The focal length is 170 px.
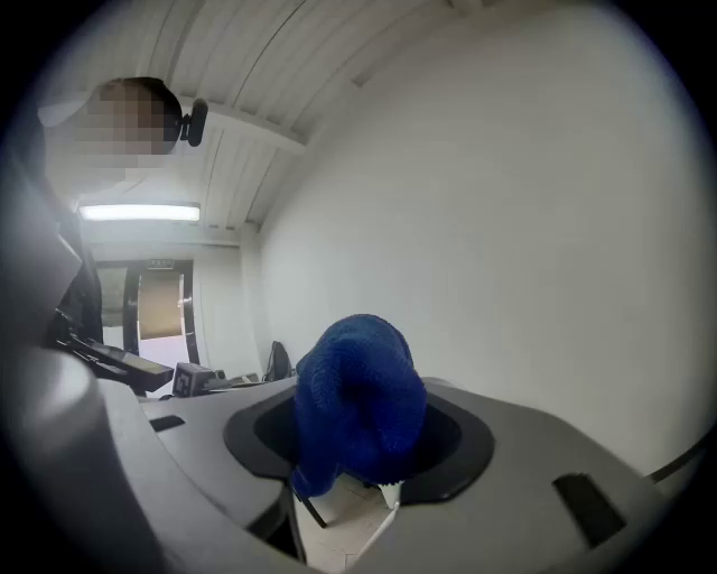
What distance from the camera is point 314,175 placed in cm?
111.1

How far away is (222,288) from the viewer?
1.641 meters

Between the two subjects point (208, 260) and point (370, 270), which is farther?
point (208, 260)

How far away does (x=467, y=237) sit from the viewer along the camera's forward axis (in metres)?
0.503

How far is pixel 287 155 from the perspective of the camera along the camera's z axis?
1252 mm

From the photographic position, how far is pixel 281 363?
138.1 cm

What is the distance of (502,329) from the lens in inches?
16.65

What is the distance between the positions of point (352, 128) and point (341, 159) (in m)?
0.246

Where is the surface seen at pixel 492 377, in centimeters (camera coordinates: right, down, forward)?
(42.0, 29.1, 41.7)

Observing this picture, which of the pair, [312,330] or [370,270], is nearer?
[370,270]

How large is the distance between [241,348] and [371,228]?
1873 mm

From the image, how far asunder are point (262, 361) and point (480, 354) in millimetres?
1850

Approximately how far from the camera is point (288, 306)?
130.4cm

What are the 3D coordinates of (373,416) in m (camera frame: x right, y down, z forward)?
(0.007, 0.062, 0.069)

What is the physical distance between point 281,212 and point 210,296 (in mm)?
1256

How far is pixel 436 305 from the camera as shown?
0.561 meters

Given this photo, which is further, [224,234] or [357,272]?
[224,234]
